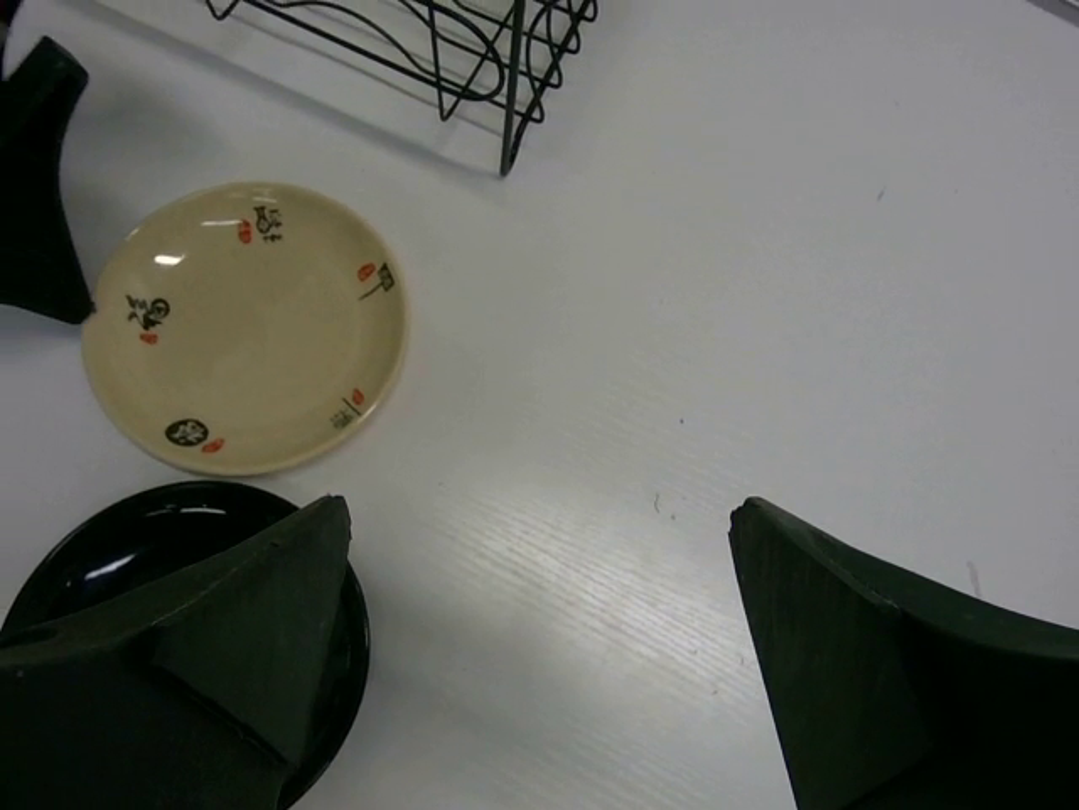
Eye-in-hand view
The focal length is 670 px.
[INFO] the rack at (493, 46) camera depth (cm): 38.8
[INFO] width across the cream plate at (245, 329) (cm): 15.2
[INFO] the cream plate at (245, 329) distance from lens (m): 0.330
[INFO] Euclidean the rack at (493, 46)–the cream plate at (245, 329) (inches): 8.6
